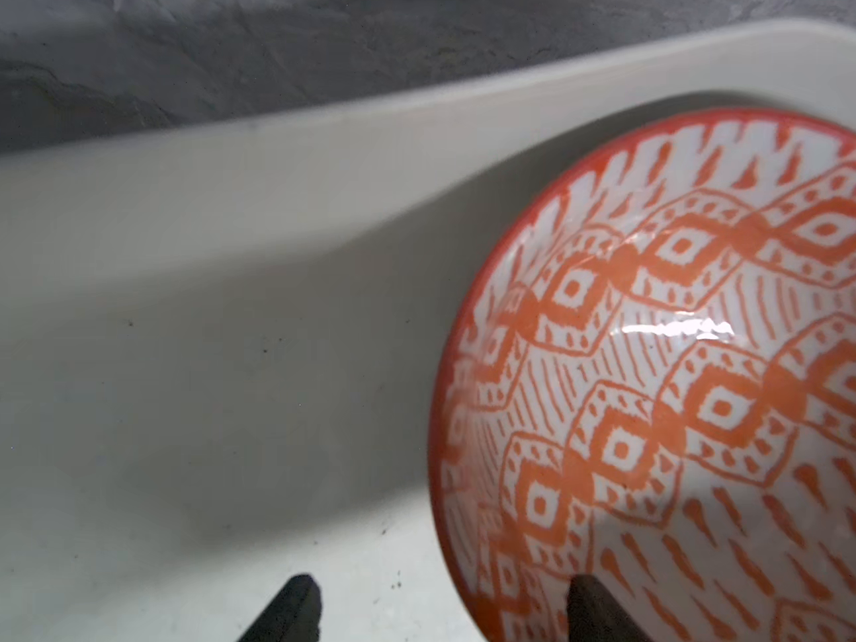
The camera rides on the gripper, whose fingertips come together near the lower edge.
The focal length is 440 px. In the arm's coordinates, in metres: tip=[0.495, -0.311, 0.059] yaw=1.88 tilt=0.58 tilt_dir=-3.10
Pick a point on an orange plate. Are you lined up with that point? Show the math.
Orange plate: pixel (722, 413)
Spot straight below the gripper: (418, 546)
Gap right in the image ≈ 0.072 m
Gap up in the image ≈ 0.038 m
Image right, in the arm's axes = (cos(yaw), sin(yaw)) = (cos(1.88), sin(1.88)) = (-0.304, 0.953)
Image up, in the arm's axes = (-sin(yaw), cos(yaw)) = (-0.953, -0.304)
Move = gap right × image right + gap up × image up = 0.072 × (-0.304, 0.953) + 0.038 × (-0.953, -0.304) = (-0.058, 0.057) m
Target = tip + move = (0.495, -0.311) + (-0.058, 0.057) = (0.437, -0.254) m
Distance to move = √((-0.058)² + 0.057²) = 0.081 m
Lined up (within 0.02 m)? 0.081 ≥ 0.02, so no
